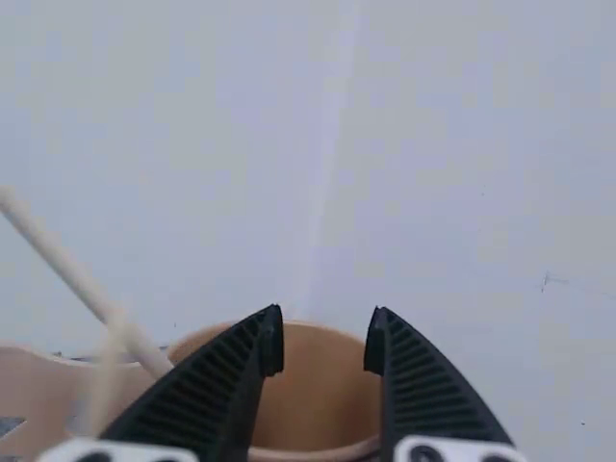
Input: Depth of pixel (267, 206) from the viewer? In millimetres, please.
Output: around 556 mm
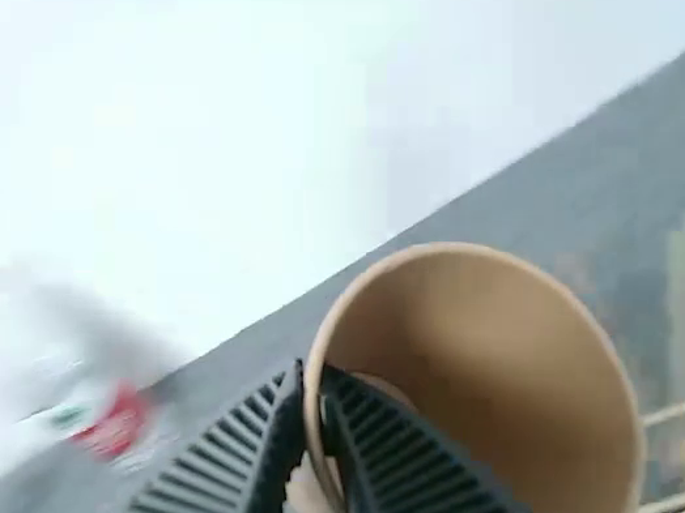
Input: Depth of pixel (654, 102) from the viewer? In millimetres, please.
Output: around 522 mm
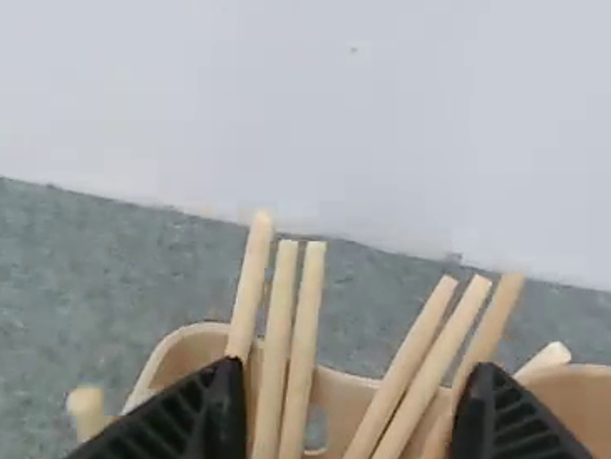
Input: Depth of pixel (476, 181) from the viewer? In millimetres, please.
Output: around 470 mm
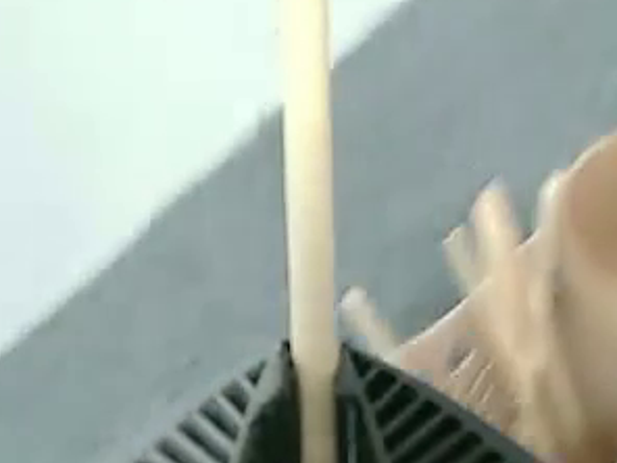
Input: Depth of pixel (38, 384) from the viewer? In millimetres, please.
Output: around 516 mm
